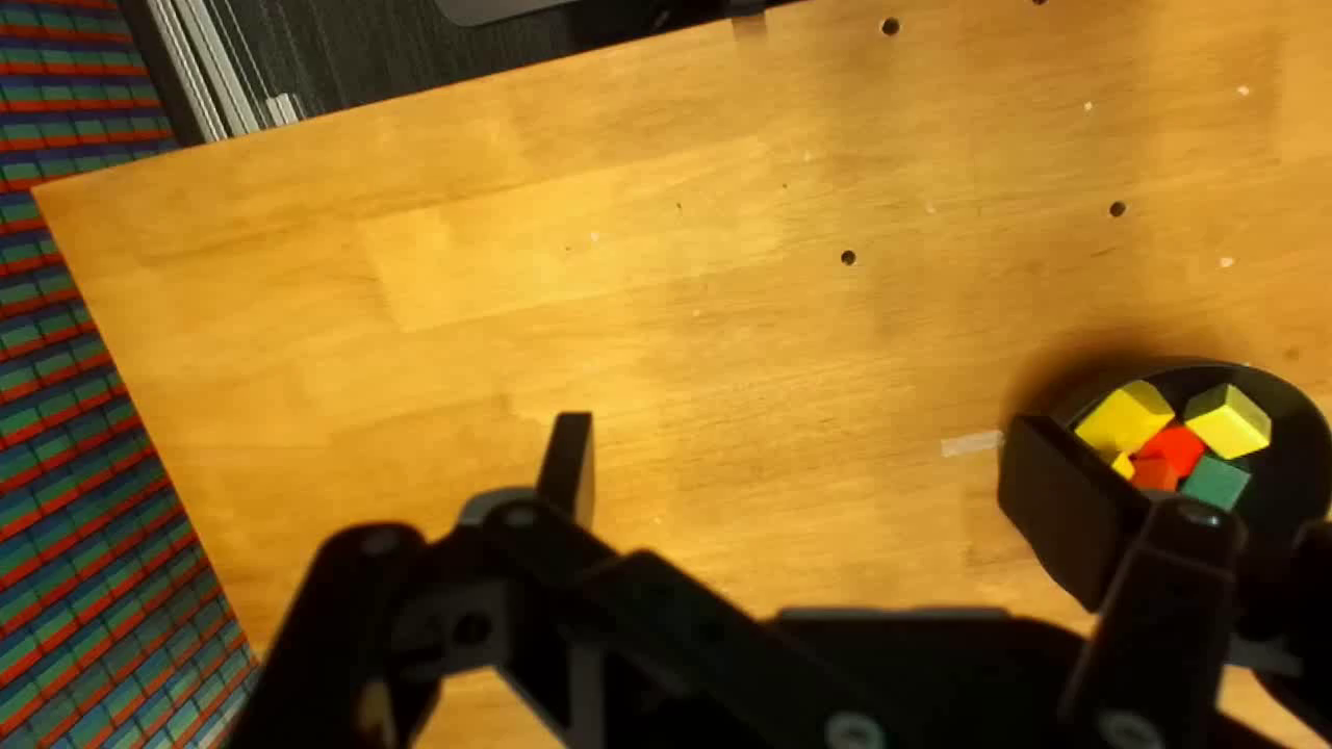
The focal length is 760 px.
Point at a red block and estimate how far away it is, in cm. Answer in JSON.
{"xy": [1177, 445], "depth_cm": 48.6}
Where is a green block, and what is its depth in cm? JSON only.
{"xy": [1213, 485], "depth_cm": 48.7}
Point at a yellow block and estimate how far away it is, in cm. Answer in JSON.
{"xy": [1228, 419], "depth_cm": 45.6}
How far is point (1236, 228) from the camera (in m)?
0.45
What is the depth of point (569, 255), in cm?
49.7
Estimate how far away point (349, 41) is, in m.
1.20
